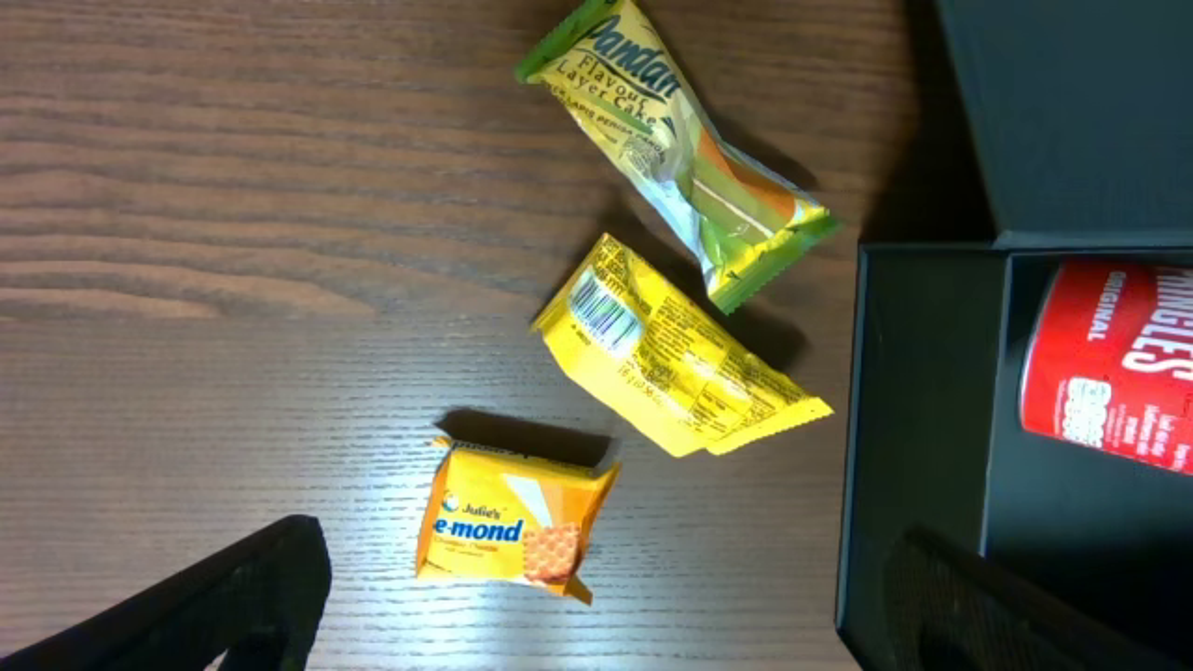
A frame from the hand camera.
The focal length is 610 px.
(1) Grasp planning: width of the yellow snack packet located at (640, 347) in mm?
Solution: 49mm
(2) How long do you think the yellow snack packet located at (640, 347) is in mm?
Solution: 95mm
